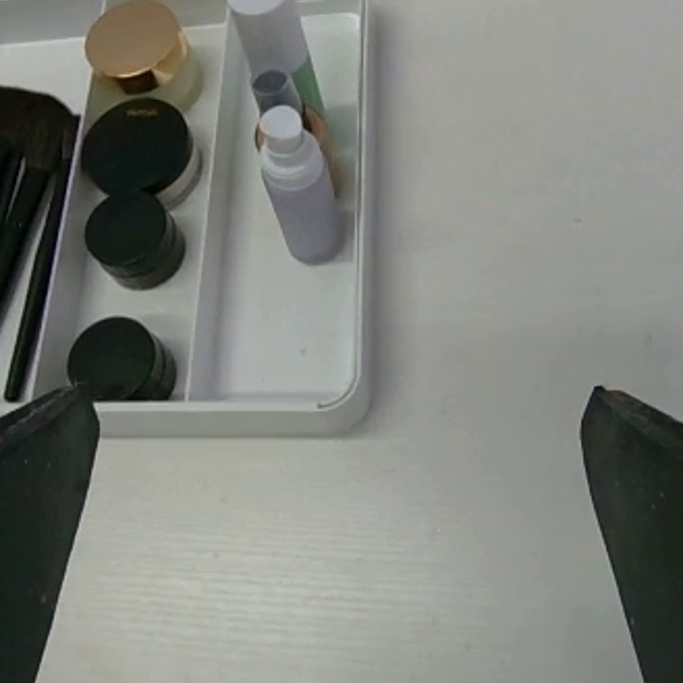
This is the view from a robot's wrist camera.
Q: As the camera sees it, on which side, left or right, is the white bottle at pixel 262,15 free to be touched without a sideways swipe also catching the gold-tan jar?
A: Right.
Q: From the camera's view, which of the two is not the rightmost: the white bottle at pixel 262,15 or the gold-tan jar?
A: The gold-tan jar.
